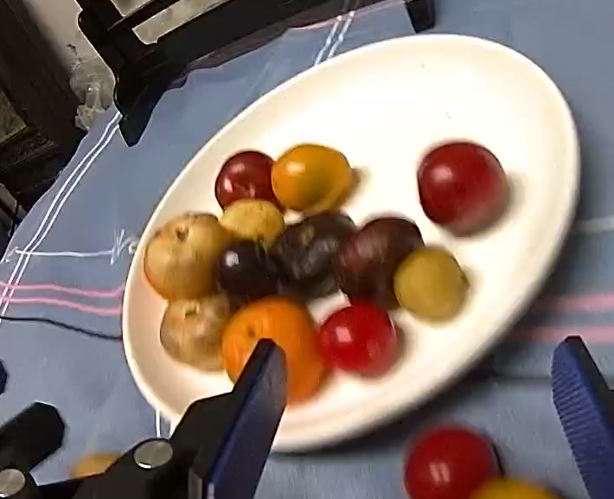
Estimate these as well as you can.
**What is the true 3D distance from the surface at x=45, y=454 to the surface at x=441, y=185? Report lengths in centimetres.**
Around 18.2 centimetres, point to point.

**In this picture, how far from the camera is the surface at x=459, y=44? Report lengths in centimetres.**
The camera is 27.7 centimetres from the surface at x=459, y=44.

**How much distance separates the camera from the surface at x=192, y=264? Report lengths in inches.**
The depth is 9.5 inches.

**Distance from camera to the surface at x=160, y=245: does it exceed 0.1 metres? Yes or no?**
yes

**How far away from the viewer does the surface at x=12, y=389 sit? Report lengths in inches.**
14.8 inches, roughly.

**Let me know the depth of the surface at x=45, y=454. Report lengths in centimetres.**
Looks like 15.6 centimetres.

